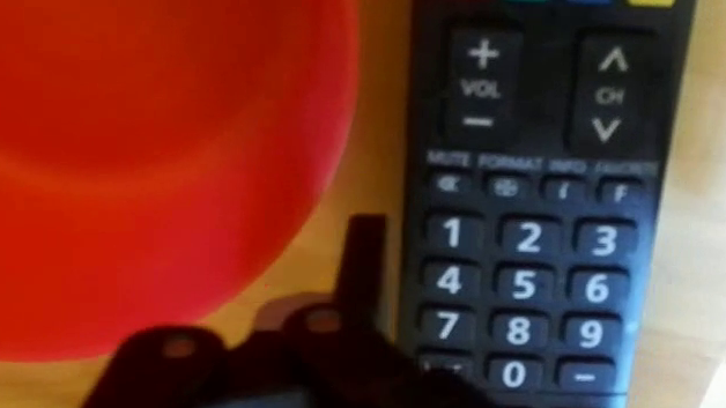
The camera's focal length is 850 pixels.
For this image, determine the depth of the spot at pixel [249, 312]. Around 0.200 meters
what depth is the spot at pixel [346, 354] at Around 0.113 meters
Work out how far the red bowl at [53, 267] is from the remote at [545, 96]. Around 0.100 meters
What distance is there between the spot at pixel [346, 354] and the spot at pixel [639, 259]? Around 0.074 meters
From the spot at pixel [599, 207], how far is the spot at pixel [249, 312]? Around 0.086 meters
the depth at the red bowl at [53, 267]? Around 0.171 meters
Depth estimate for the spot at pixel [375, 81], please. Around 0.174 meters
